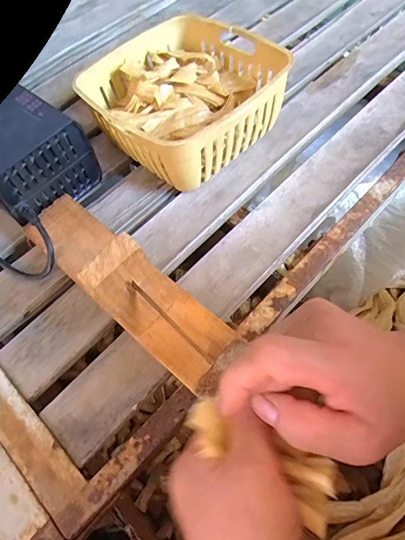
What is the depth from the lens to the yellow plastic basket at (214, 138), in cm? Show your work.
Edges: (127, 155), (275, 42)
Real span across the line of sight ~ 20.8 cm
Span in the image = sqrt((275 - 127)**2 + (155 - 42)**2) = 186 px
Focal length ~ 380 px
Depth = focal length * real span / span in the image = 380 * 20.8 / 186 = 42.5 cm
